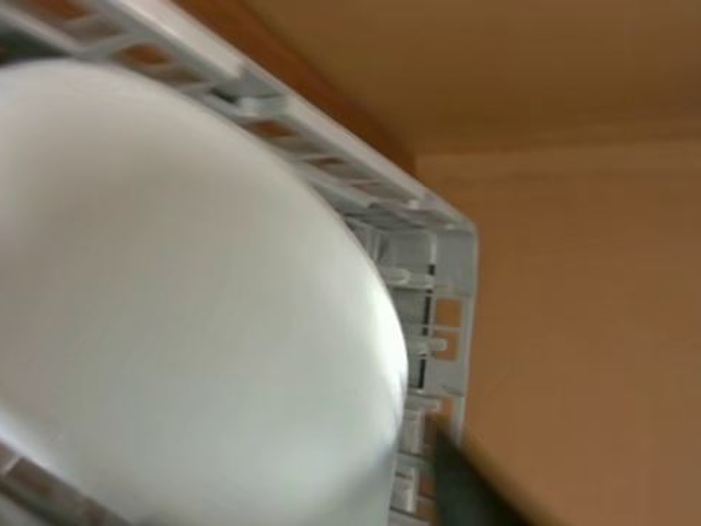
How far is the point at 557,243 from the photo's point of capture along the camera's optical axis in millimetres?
472

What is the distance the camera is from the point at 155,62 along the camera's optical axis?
15.6cm

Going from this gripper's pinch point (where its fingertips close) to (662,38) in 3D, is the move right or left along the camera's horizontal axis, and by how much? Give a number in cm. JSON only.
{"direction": "right", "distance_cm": 20.8}

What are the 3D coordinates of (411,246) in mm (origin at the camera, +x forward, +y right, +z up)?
(476, 60, 17)

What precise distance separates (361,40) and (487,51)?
9.3 centimetres

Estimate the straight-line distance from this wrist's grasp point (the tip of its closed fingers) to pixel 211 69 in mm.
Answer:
130

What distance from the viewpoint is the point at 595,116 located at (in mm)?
433

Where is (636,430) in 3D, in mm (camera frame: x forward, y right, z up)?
(431, 258, -151)

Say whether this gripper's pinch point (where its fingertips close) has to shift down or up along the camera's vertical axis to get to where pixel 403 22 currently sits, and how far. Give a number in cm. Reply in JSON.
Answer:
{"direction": "up", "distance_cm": 20.0}

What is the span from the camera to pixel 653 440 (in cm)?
42.6

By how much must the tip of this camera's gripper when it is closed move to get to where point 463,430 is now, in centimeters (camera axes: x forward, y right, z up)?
(38.7, 11.7, -13.5)

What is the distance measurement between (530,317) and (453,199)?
0.489ft

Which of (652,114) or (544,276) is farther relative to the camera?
(544,276)

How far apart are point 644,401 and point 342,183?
34.8cm

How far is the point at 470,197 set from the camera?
0.51m

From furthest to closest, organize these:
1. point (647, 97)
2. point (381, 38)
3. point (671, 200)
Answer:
1. point (671, 200)
2. point (647, 97)
3. point (381, 38)

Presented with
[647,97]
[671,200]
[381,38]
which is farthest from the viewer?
[671,200]

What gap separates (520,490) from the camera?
459 millimetres

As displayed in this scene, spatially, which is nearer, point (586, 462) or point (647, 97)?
point (647, 97)

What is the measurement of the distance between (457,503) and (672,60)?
0.39 meters

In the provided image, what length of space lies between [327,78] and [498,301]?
0.900 feet

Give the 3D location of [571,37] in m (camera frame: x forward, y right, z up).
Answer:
(0.321, 0.149, 0.152)

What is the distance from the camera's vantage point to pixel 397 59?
1.220ft

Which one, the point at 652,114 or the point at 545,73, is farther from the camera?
the point at 652,114

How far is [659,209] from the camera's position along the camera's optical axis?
43.4 centimetres

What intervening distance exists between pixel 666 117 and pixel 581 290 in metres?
0.17

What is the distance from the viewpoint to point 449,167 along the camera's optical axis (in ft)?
1.72
